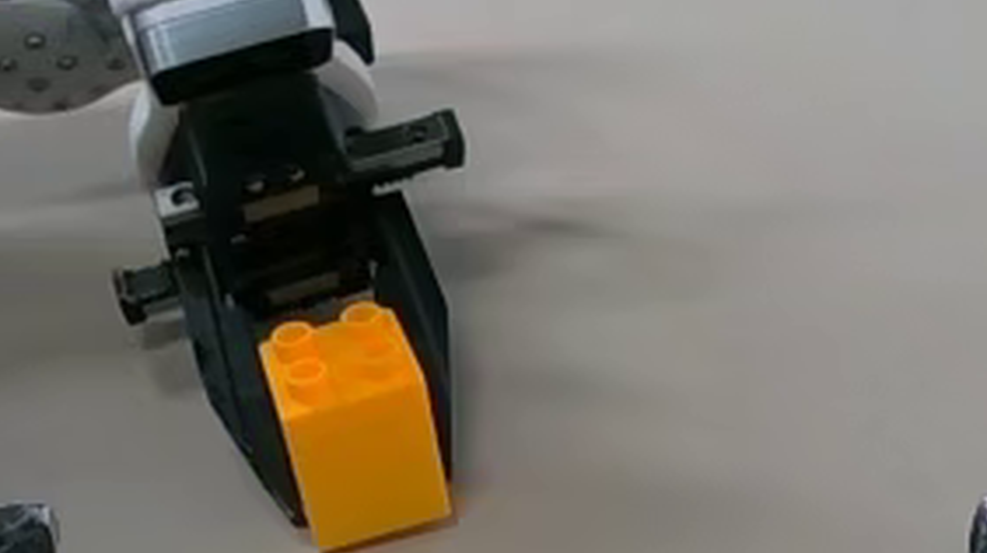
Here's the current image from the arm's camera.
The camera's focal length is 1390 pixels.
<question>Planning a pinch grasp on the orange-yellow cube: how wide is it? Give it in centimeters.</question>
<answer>2.9</answer>
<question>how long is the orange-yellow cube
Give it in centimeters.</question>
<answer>4.8</answer>
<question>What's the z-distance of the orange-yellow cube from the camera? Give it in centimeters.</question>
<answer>28.1</answer>
